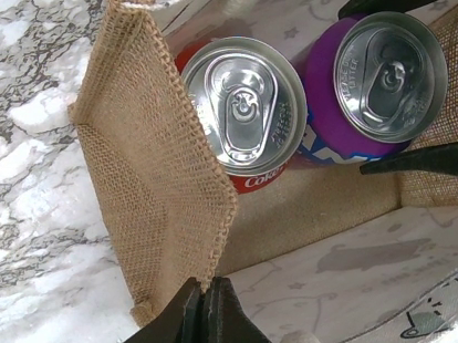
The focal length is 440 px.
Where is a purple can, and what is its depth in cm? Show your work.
Pixel: (374, 72)
Edges: (372, 14), (372, 158)
Apparent span = 158 - 14 = 144 px
True span ≈ 6.1 cm
Depth = focal length · true span / apparent span = 440 · 6.1 / 144 = 18.6 cm
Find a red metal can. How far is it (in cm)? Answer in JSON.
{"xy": [247, 92], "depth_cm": 16.9}
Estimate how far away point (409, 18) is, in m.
0.187
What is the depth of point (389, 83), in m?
0.188
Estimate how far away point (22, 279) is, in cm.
25.3
